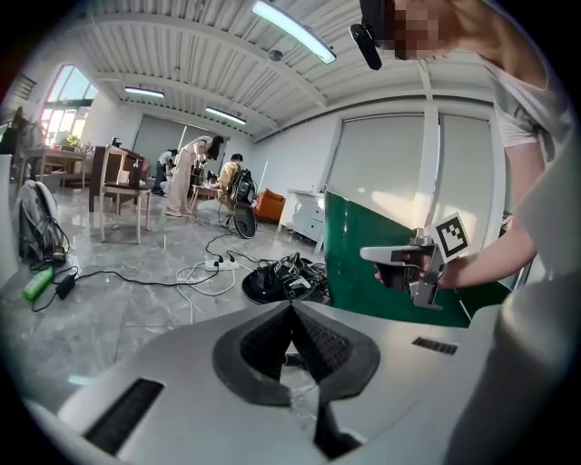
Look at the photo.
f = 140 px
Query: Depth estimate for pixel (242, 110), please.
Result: Pixel (242, 110) has a depth from the camera of 298.0 cm.
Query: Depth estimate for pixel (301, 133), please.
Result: Pixel (301, 133) has a depth from the camera of 306.1 cm.
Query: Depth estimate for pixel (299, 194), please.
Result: Pixel (299, 194) has a depth from the camera of 220.1 cm.
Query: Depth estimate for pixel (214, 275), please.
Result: Pixel (214, 275) has a depth from the camera of 74.9 cm.
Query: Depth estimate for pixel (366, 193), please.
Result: Pixel (366, 193) has a depth from the camera of 201.2 cm.
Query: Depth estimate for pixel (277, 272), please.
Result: Pixel (277, 272) has a depth from the camera of 83.1 cm.
